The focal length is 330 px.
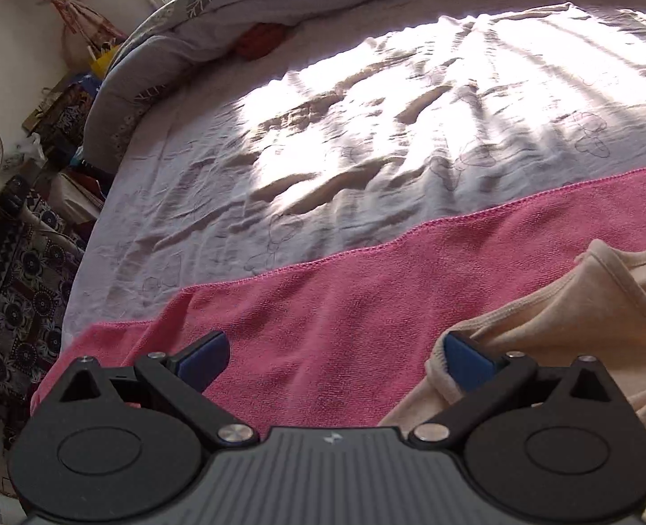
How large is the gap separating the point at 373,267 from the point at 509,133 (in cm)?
15.5

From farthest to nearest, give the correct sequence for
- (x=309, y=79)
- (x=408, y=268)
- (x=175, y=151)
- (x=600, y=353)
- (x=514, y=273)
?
(x=175, y=151), (x=309, y=79), (x=408, y=268), (x=514, y=273), (x=600, y=353)

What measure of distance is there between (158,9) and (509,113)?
2096 millimetres

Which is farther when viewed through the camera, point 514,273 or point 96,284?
point 96,284

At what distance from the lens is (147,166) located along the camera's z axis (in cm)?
43.1

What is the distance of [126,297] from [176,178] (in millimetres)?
160

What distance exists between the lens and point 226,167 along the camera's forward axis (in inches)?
13.03

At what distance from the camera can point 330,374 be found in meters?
0.17

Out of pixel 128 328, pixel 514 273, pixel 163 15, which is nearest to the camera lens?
pixel 514 273

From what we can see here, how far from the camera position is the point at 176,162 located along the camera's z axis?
1.297 ft

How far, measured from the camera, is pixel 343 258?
21.2 centimetres

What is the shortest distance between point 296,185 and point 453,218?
132 millimetres

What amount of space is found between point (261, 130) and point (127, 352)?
25.6 cm

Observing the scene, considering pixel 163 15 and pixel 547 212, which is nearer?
pixel 547 212

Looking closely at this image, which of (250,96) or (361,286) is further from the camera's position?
(250,96)

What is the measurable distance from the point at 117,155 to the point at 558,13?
2.858 feet

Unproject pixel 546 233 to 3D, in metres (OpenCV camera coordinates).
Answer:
(0.131, -0.017, 0.164)

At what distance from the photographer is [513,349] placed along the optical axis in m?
0.13

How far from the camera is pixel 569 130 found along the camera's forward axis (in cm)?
19.7

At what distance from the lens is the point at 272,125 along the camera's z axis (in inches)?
13.14

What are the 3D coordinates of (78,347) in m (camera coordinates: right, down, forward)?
(-0.235, 0.082, 0.250)

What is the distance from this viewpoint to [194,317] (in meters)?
0.23

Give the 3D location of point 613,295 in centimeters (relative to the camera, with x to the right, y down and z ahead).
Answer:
(14.1, 1.7, 11.6)
